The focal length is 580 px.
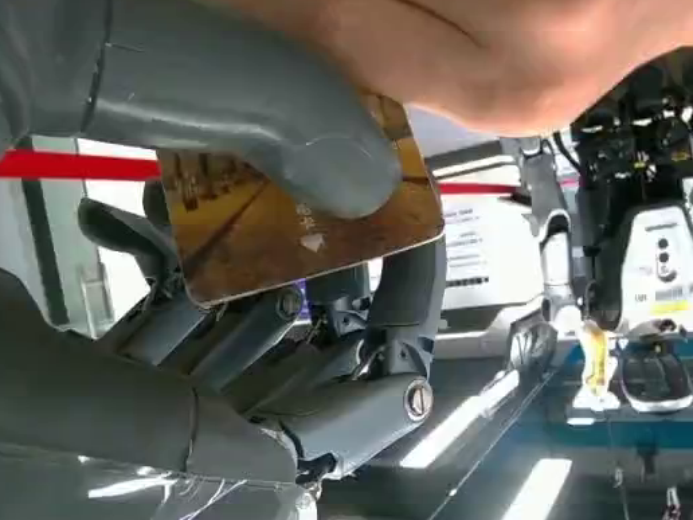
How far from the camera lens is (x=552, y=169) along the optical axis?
1.74 metres

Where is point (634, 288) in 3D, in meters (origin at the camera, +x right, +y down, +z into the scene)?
(0.854, 0.084, 1.666)

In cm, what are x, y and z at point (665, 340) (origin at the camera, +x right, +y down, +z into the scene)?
(103.4, 26.1, 181.1)

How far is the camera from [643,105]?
5.741 feet

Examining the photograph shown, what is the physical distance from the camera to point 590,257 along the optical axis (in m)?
1.78

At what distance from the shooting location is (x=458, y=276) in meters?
6.87

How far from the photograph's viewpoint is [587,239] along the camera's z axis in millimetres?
1779

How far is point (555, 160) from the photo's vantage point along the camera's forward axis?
1.76 m

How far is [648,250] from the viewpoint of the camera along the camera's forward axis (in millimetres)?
1653

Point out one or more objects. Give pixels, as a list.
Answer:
- golden-brown card [282,227]

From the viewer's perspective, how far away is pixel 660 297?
1656 mm
